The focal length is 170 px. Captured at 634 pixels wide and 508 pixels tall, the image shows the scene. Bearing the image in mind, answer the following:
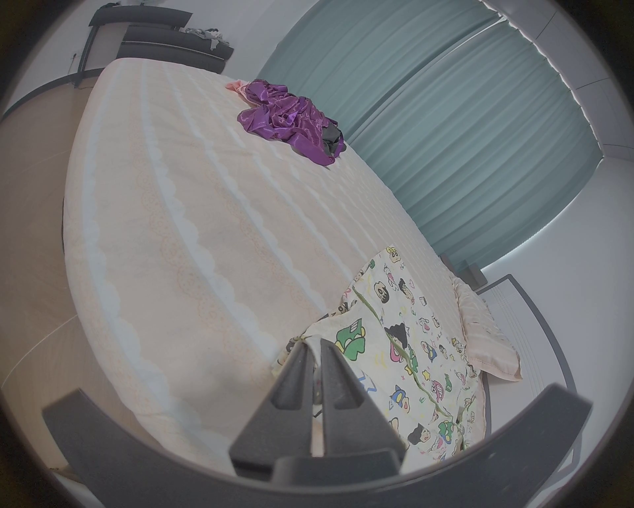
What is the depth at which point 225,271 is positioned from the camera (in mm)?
131

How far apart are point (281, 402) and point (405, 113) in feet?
5.832

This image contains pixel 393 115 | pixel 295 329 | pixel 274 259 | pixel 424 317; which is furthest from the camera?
pixel 393 115

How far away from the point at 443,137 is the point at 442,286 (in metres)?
1.242

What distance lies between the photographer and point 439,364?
0.914 feet

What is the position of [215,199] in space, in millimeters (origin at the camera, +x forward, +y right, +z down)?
(160, -106, -57)

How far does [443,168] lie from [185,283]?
1714 millimetres

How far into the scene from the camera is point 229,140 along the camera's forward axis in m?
0.236

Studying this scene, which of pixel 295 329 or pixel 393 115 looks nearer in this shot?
pixel 295 329

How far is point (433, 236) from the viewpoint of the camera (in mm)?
1391

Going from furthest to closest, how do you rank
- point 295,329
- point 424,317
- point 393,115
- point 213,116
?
1. point 393,115
2. point 424,317
3. point 213,116
4. point 295,329

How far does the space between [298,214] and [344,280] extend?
112mm

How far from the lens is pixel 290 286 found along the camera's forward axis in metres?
0.167

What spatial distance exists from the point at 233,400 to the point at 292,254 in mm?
147

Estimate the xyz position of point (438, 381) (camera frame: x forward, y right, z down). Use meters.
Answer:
(0.245, 0.246, 0.254)

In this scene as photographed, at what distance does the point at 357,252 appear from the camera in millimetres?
290

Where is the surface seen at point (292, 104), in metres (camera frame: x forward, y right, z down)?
(0.408, -0.069, -0.446)

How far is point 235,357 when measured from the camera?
0.101 metres

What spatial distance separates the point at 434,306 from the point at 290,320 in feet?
1.596

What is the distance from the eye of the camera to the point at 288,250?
0.193 meters

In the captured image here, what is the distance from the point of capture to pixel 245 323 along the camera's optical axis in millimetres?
119

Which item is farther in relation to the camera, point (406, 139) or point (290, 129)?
point (406, 139)

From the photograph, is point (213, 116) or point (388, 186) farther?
point (388, 186)
